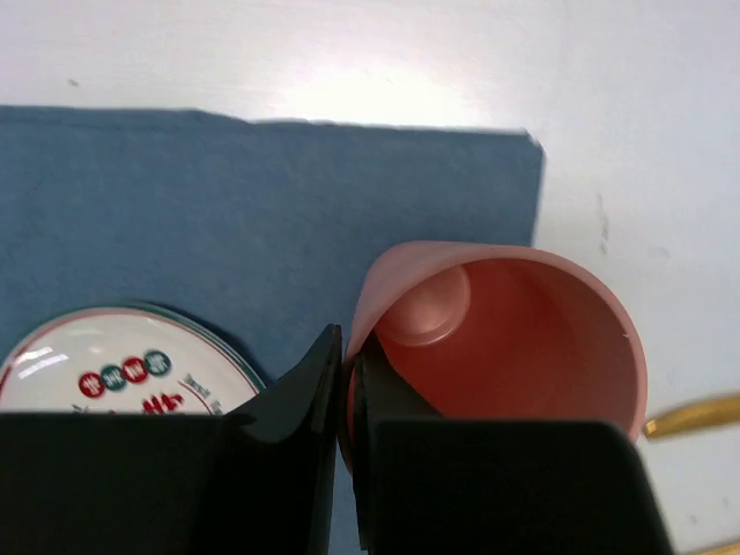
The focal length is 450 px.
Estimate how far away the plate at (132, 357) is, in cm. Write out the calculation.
Physical size ≈ 14.7 cm
Opposite edges: (8, 356), (243, 360)
Size in the image = √((243 − 8)² + (360 − 356)²) = 235 px
Distance from the camera = focal length × physical size / size in the image = 450 × 14.7 / 235 = 28.1 cm
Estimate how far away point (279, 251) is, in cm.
26.5
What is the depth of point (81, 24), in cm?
25.4
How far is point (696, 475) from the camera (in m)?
0.277
